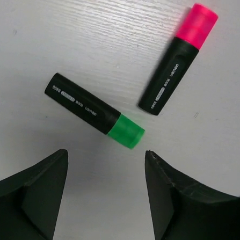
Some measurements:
- Is the green-ended highlighter at (91, 111) beyond where the jaws end up after a 1 inch advance along their pointing direction?
- Yes.
- What's the remaining forward stroke to the pink-ended highlighter at (176, 61)?
- About 3.6 inches.
- Check: the green-ended highlighter at (91, 111) lies to the left of the end effector?
- Yes.
- Is it a move to the right to line the TCP up with the pink-ended highlighter at (176, 61)?
- Yes.
